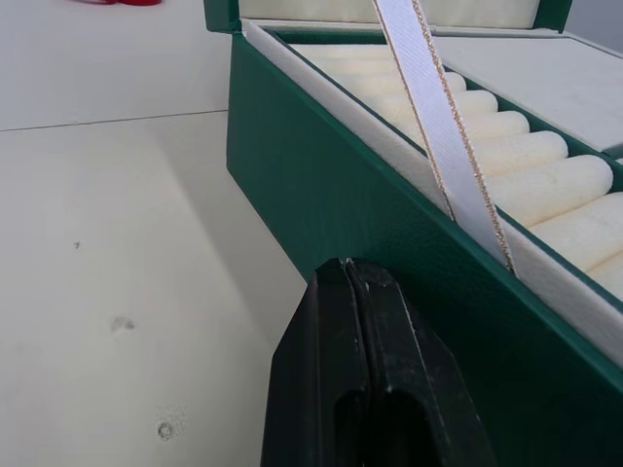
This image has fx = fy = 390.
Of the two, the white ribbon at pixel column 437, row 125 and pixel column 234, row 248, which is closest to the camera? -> the white ribbon at pixel column 437, row 125
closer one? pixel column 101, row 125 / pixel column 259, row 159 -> pixel column 259, row 159
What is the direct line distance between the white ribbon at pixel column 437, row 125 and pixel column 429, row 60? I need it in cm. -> 1.2 cm
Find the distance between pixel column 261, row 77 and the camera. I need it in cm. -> 12.4 cm
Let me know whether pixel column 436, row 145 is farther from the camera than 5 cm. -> yes
